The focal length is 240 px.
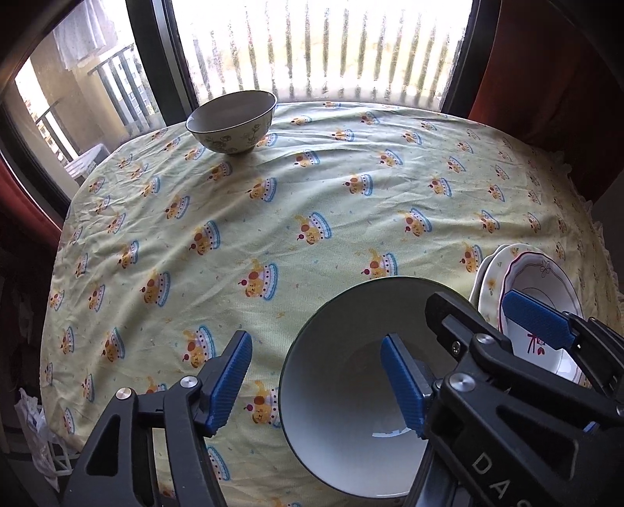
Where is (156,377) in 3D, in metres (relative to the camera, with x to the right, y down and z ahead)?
(-0.154, 0.103, 0.181)

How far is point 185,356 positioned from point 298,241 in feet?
0.526

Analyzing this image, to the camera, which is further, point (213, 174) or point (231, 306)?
point (213, 174)

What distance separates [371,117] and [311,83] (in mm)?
1767

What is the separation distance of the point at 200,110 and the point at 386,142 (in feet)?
0.937

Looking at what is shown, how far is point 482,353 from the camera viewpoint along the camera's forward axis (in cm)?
6.2

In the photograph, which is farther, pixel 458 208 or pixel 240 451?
pixel 458 208

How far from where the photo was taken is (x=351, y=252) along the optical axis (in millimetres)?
237

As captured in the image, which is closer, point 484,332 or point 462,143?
point 484,332

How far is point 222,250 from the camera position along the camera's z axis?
0.771ft

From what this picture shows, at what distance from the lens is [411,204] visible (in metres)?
0.265

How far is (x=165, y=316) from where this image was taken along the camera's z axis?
0.679ft

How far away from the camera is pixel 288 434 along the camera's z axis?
9.9 centimetres

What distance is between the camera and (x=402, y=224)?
9.86 inches

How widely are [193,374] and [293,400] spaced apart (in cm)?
12.7

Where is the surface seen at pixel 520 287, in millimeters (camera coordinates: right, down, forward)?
(215, 15, 182)

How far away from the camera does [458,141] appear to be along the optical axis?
0.338m
